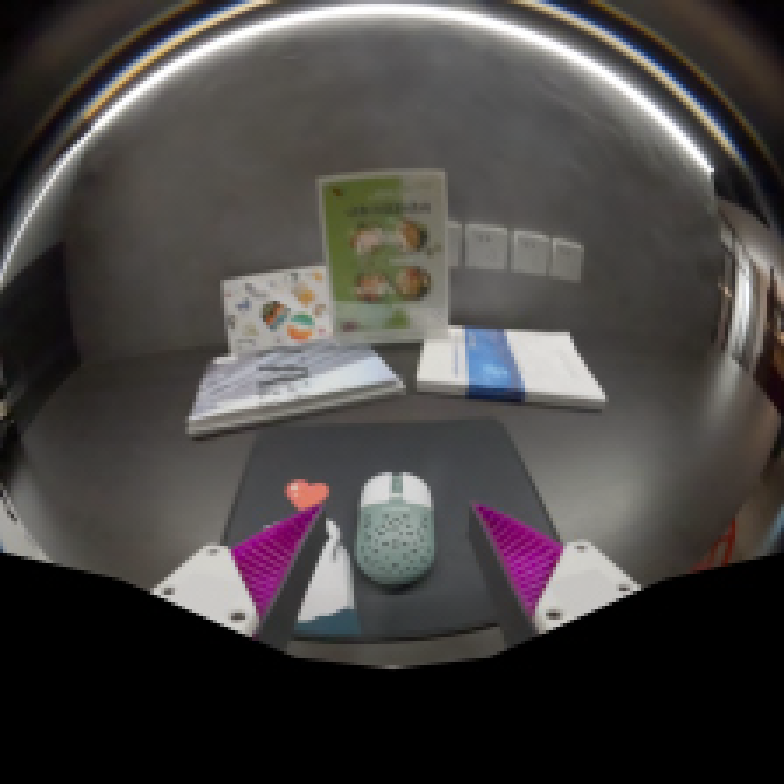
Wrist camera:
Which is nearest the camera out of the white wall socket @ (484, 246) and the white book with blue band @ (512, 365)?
white book with blue band

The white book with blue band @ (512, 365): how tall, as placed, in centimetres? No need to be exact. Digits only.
3

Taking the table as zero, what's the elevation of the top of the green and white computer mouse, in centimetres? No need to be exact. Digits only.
4

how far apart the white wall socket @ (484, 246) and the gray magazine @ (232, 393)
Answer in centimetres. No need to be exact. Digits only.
53

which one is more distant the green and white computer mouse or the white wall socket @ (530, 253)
white wall socket

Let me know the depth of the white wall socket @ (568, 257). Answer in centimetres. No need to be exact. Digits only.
55

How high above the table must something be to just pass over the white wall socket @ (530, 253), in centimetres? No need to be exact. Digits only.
23

